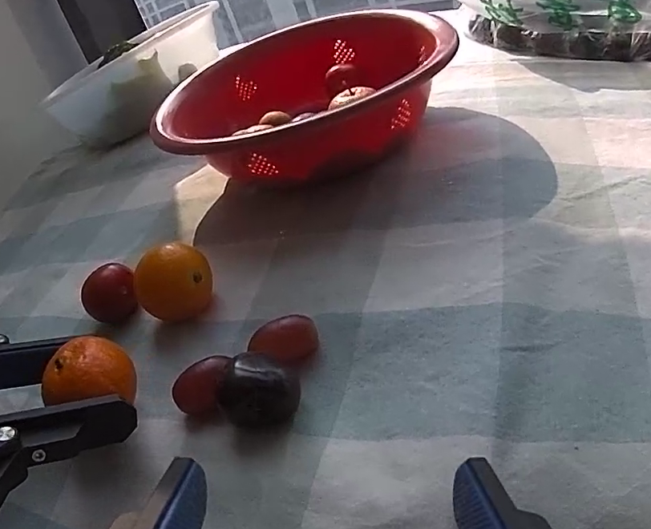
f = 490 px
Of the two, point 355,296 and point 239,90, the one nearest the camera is point 355,296.
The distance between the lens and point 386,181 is 260 millimetres.
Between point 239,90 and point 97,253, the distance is 161 millimetres.
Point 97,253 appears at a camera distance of 304 millimetres.
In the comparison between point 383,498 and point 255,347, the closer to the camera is point 383,498.
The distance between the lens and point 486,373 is 152 millimetres.
